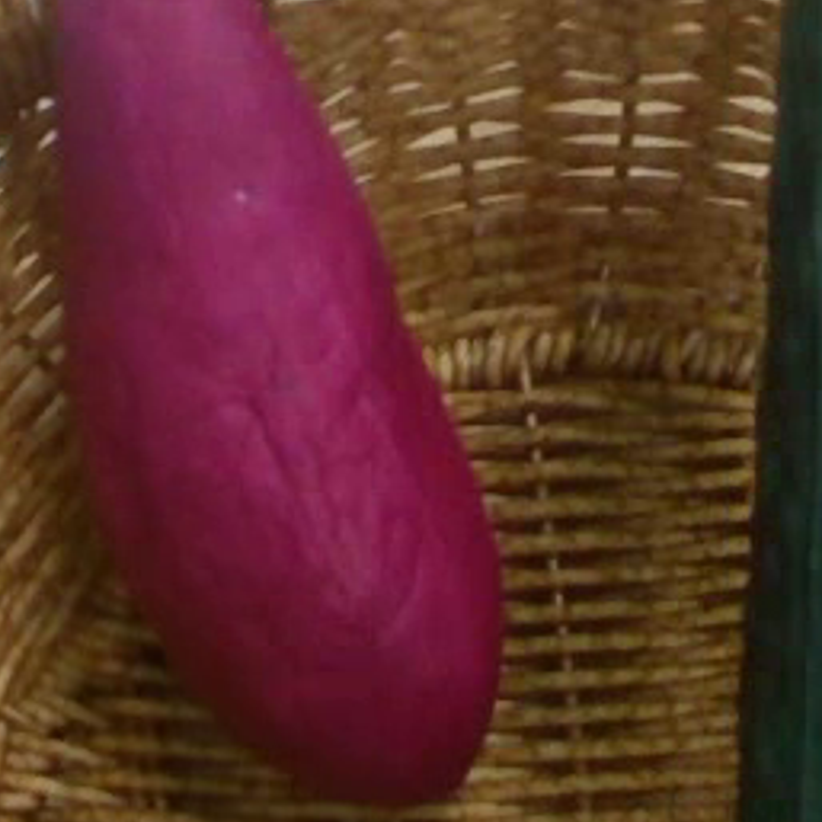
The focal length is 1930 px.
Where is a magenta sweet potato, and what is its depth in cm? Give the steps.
Position in the image: (289, 506)
Edges: (81, 437), (398, 309)
Size in pixels = sqrt((398 - 81)^2 + (437 - 309)^2) = 342 px
True size ≈ 3.9 cm
Distance = focal length * true size / size in pixels = 1930 * 3.9 / 342 = 22.0 cm
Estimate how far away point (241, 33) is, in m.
0.209
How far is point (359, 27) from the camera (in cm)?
24.1
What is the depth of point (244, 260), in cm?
20.9
